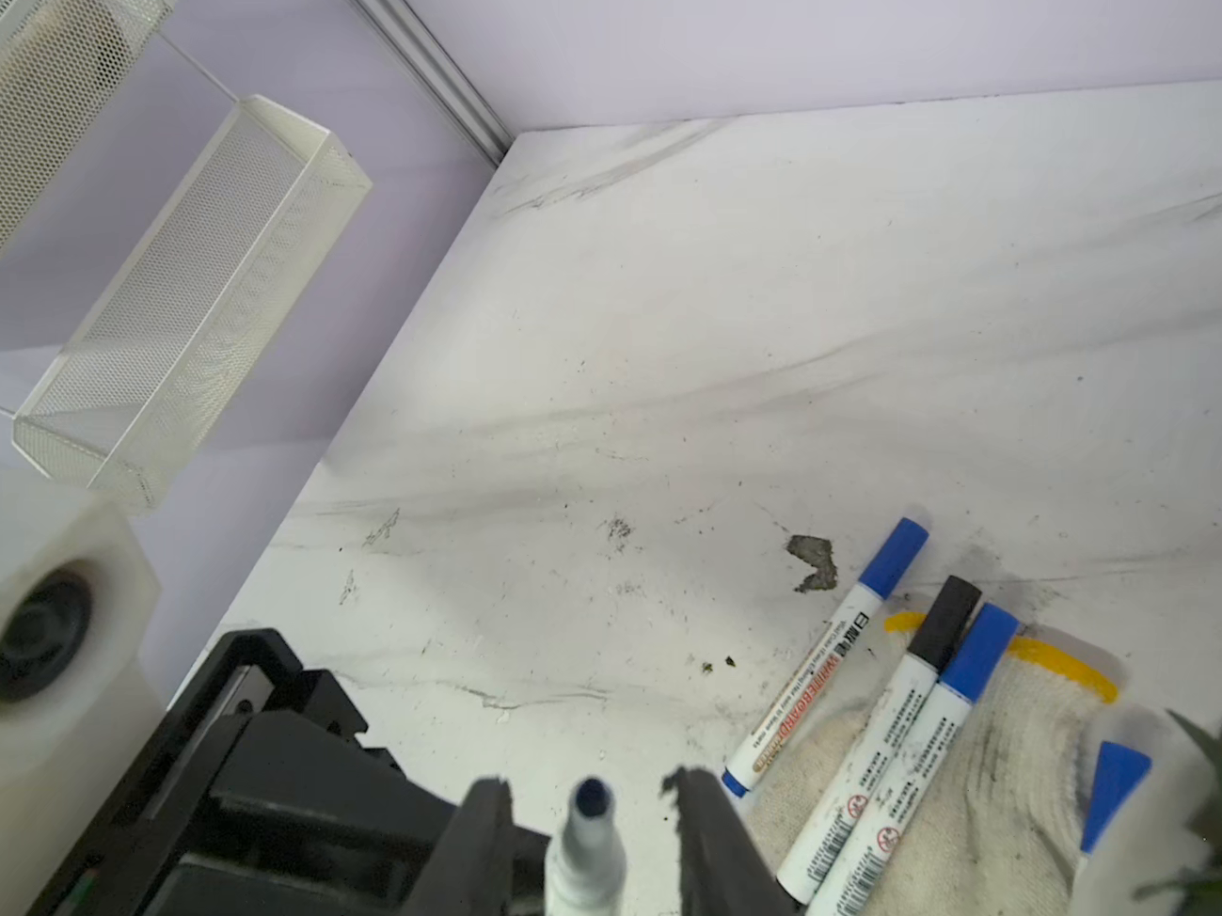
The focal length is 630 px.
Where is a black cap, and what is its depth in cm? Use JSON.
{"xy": [938, 636], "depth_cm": 24.7}
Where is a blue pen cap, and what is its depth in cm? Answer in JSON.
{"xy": [1114, 769], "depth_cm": 20.6}
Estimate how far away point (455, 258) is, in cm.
68.1
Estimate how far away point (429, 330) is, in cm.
64.5
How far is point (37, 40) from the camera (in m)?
0.387
